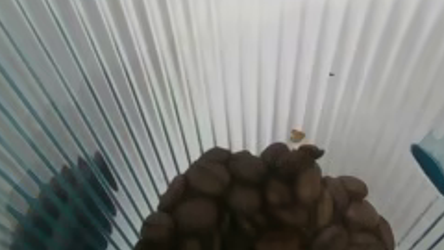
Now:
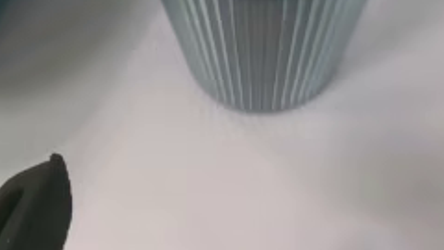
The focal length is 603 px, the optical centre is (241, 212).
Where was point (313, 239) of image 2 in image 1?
out of view
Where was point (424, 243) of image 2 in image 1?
out of view
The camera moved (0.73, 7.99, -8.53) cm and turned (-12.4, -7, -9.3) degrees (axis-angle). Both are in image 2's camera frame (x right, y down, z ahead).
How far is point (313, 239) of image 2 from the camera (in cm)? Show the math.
Same point in image 1: out of view, so can't triangulate
Depth by eye ≈ 25.8 cm
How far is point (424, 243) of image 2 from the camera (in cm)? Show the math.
Same point in image 1: out of view, so can't triangulate
Depth by eye ≈ 25.7 cm
